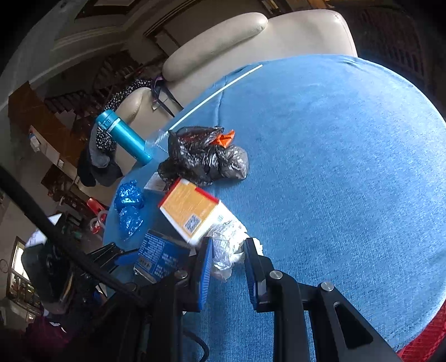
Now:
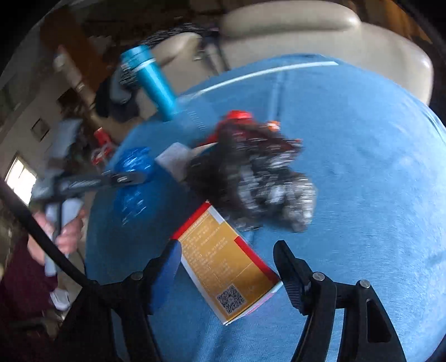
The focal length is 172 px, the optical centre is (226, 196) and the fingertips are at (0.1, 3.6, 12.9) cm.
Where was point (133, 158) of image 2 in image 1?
[126, 190]
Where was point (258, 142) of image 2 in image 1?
[194, 137]
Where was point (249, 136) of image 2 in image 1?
[187, 136]
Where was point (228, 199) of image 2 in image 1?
[183, 171]
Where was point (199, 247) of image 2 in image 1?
[175, 203]
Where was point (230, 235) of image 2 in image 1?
[192, 188]
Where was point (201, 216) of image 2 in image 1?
[176, 186]
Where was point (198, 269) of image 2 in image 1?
[174, 215]
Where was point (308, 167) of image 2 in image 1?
[243, 144]
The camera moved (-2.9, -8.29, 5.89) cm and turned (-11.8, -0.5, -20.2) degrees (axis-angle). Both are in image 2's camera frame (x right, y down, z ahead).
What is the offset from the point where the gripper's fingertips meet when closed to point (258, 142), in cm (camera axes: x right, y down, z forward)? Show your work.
Same point in image 1: (194, 137)
Lens distortion: too large to triangulate
Estimated depth ≈ 12.6 cm
Right of the camera ≈ 2.5 cm
Down from the camera ≈ -4.2 cm
From the fingertips = (right, down, depth) - fingertips = (2.5, -4.2, 12.6) - (0.1, 3.6, 12.9) = (2.4, -7.8, -0.3) cm
Would closing now pinch that exact spot? no
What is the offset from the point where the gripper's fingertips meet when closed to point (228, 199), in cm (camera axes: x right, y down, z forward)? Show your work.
Same point in image 1: (183, 171)
Lens distortion: small
Corrected for the turn = (183, 171) rotated by (11.8, 0.5, 20.2) degrees = (200, 120)
Parallax in y = 120 - 199 = -79 px
Pixels from centre = 120 - 196 = -76 px
Depth = (focal length × move down - pixels from centre × move ahead) / parallax = (172 × (-8.29) - (-76) × 5.89) / (-79) = (-1425.88 - (-447.64)) / (-79) = -978.24 / (-79) = 12.4 cm
Right of the camera = (x - centre x) × depth / focal length = (228 - 226) × 12.4 / 172 = 0.1 cm
Down from the camera = (y - centre y) × depth / focal length = (199 - 196) × 12.4 / 172 = 0.2 cm
From the fingertips = (right, down, depth) - fingertips = (0.1, 0.2, 12.4) - (0.1, 3.6, 12.9) = (0.0, -3.4, -0.5) cm
Would closing now pinch that exact spot? no
